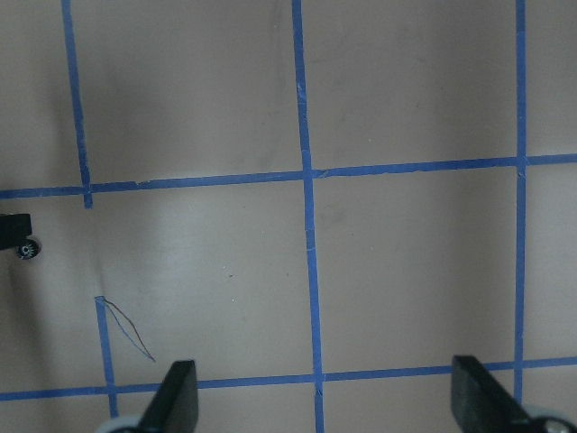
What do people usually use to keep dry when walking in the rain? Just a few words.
An umbrella or raincoat

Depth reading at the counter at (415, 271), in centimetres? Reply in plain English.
48.2 centimeters or so.

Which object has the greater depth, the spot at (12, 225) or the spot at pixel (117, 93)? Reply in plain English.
The spot at pixel (117, 93) is farther.

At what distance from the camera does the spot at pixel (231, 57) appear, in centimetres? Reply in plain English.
Roughly 44.8 centimeters from the viewpoint.

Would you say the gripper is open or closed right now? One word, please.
Open

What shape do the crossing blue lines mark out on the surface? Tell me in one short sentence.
They mark out rectangles in a grid.

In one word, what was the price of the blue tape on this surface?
Unknown

